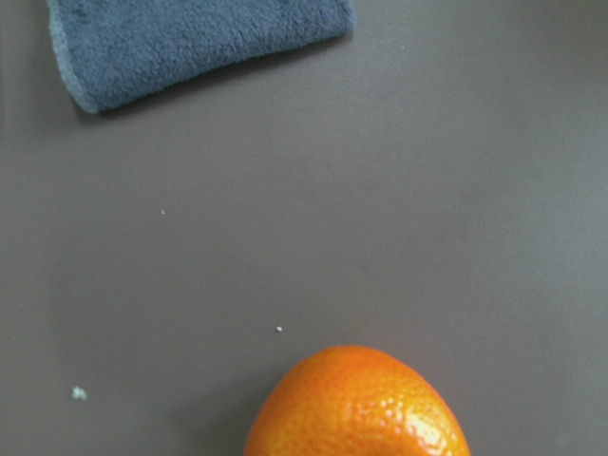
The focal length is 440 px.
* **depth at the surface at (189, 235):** 7.3 inches
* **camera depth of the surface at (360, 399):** 5.0 inches
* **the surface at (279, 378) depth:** 6.9 inches
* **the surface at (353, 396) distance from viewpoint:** 5.0 inches
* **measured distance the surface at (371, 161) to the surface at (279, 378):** 3.8 inches
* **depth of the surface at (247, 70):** 7.6 inches
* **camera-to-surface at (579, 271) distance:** 6.9 inches
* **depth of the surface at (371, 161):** 7.3 inches
